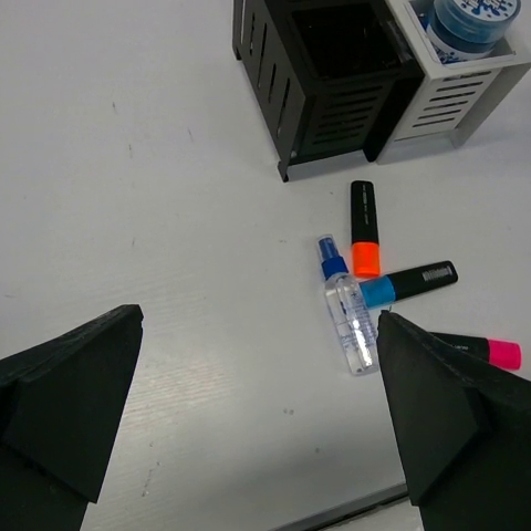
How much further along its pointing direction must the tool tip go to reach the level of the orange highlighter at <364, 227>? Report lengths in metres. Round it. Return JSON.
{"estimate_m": 0.22}
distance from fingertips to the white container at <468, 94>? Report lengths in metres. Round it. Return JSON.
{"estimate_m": 0.37}
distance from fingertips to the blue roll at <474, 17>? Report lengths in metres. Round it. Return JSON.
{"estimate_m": 0.32}
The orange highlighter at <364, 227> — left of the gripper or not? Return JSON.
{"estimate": false}
